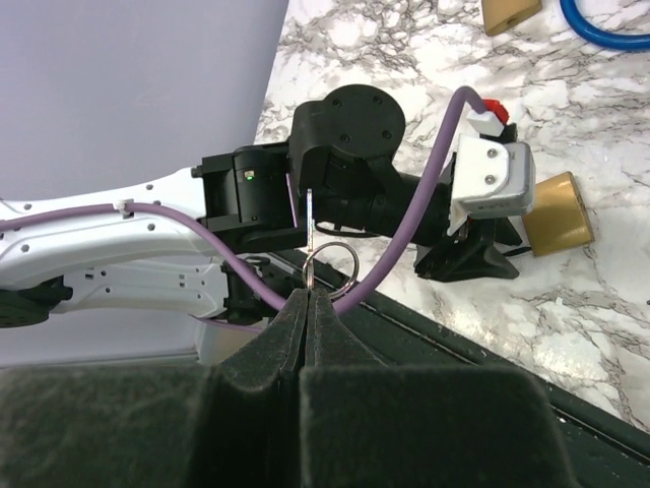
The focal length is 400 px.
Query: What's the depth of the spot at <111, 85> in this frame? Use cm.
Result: roughly 65.9 cm
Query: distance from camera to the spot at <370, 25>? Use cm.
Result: roughly 58.4 cm
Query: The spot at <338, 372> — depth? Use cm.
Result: roughly 3.4 cm
